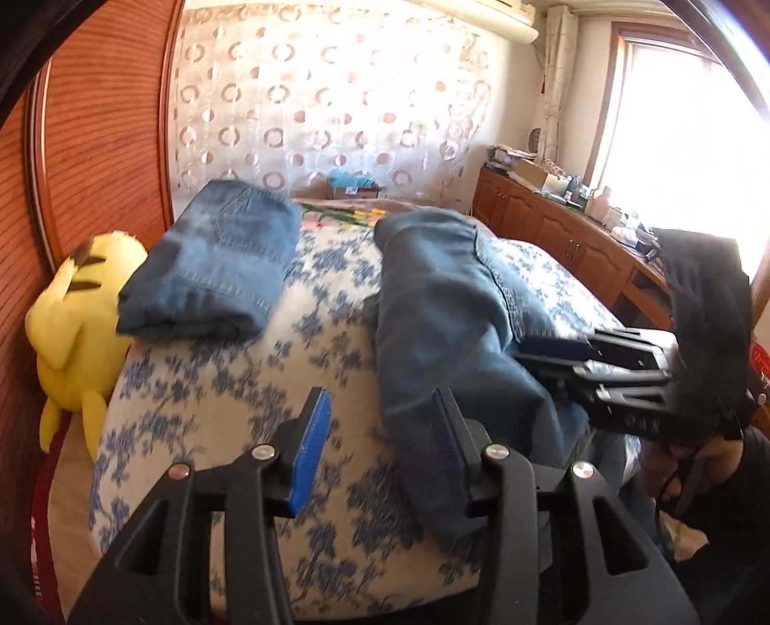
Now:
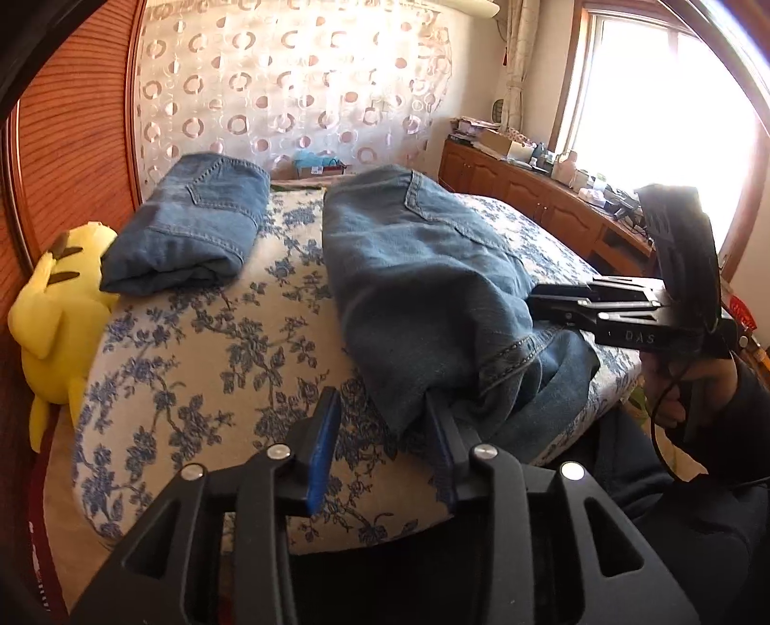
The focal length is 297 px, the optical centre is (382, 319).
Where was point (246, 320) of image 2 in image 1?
[270, 387]
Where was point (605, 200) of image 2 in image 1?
[637, 239]
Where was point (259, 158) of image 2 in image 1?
[294, 173]
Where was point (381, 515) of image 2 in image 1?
[390, 596]
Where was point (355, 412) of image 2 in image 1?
[376, 502]
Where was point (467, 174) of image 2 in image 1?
[501, 204]
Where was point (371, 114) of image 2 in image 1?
[409, 137]
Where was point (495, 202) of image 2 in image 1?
[531, 248]
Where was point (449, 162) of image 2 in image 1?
[483, 191]
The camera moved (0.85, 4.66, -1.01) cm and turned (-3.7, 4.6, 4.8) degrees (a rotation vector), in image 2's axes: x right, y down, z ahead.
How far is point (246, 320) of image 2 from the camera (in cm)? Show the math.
Same point in image 1: (270, 387)
Lens distortion: too large to triangulate
Depth ≈ 22.2 cm
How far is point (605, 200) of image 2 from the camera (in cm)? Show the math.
Same point in image 1: (637, 239)
Lens distortion: too large to triangulate
Depth ≈ 118.8 cm
